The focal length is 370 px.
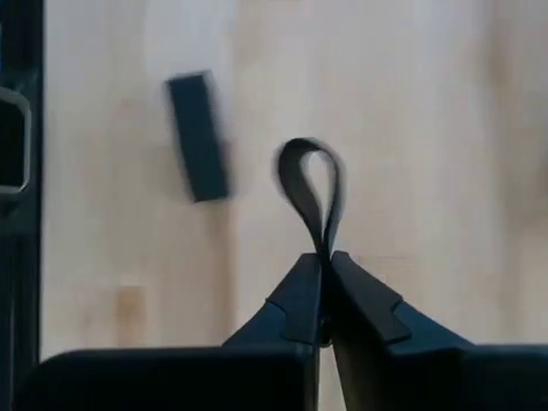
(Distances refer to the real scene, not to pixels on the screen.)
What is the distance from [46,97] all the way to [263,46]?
10.9cm

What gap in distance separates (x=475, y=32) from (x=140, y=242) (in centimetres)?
18.6

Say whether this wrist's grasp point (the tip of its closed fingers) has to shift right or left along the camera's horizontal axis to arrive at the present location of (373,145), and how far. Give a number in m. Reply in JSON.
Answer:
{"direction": "right", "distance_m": 0.030}

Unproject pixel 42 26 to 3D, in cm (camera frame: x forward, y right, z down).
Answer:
(18.7, -11.3, -8.8)

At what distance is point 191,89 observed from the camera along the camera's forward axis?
0.163m

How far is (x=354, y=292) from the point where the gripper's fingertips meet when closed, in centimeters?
3.2

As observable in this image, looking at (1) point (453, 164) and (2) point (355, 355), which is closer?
(2) point (355, 355)

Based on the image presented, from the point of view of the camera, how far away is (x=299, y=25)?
0.176 metres

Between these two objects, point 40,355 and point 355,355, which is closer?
point 355,355

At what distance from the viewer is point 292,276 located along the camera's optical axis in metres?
0.085

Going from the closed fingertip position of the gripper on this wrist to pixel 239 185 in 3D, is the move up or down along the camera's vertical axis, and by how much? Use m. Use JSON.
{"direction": "up", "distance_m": 0.028}

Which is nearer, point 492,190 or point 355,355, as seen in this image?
point 355,355

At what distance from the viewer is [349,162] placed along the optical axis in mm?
171

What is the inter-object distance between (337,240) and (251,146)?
59mm

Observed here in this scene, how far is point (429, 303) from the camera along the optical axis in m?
0.165

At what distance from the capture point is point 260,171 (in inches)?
6.88

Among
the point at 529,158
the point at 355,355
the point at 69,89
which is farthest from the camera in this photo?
the point at 69,89

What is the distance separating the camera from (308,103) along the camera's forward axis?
6.86 inches

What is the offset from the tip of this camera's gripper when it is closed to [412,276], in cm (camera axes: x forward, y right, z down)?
(5.8, 4.7, 1.4)

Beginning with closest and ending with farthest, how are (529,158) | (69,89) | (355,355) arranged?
1. (355,355)
2. (529,158)
3. (69,89)

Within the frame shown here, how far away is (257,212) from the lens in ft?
0.571

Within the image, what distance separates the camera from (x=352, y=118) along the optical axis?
0.172m

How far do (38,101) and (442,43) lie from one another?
7.68 inches

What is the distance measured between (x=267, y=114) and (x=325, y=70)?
0.035 metres

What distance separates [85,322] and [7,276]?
0.043 meters

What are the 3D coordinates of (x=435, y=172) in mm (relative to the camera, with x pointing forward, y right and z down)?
(168, 75, -15)

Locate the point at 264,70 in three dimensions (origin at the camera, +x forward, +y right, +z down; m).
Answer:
(0.177, -0.004, -0.064)
